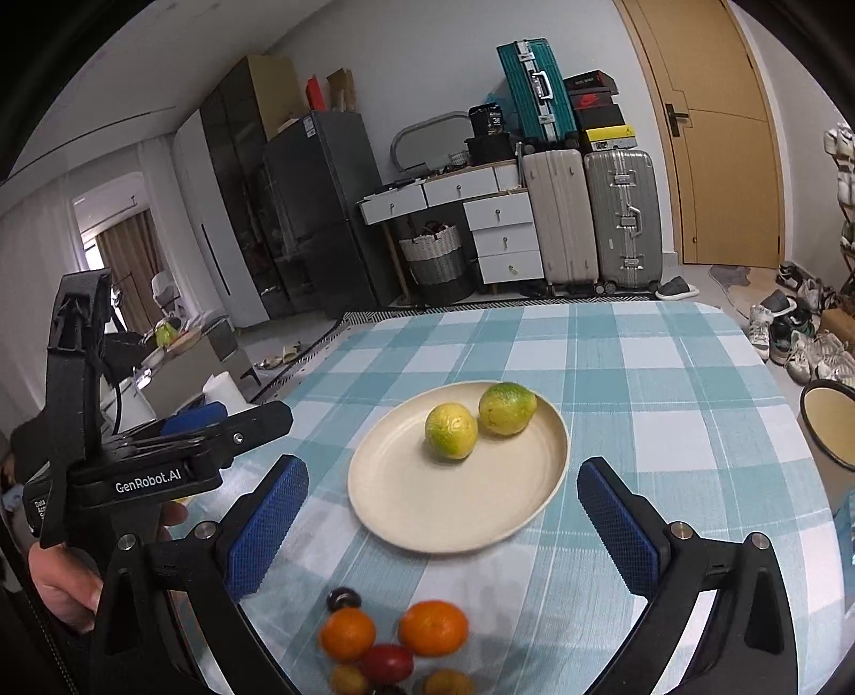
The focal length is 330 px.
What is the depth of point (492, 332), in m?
0.51
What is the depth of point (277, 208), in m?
2.06
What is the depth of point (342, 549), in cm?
24.5
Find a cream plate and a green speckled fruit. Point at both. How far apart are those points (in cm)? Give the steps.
Cream plate: at (422, 503), depth ≈ 26.7 cm
Green speckled fruit: at (506, 406), depth ≈ 28.5 cm
Difference in the image plane ≈ 11.0 cm
Depth difference = 28.5 - 26.7 = 1.8 cm
Total distance = √(difference in the image plane² + depth difference²) = √(11.0² + 1.8²) = 11.1 cm
